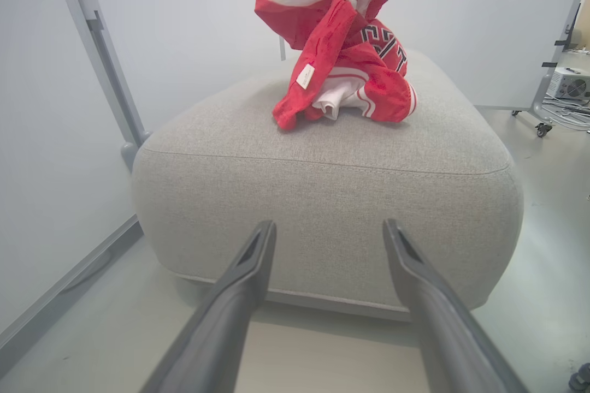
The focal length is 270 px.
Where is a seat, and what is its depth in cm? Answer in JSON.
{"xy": [322, 191], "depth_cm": 31.5}
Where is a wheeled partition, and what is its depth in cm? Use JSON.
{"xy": [541, 125], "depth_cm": 121.2}
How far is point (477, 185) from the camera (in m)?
0.30
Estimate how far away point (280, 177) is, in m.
0.32
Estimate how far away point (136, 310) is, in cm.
52.7
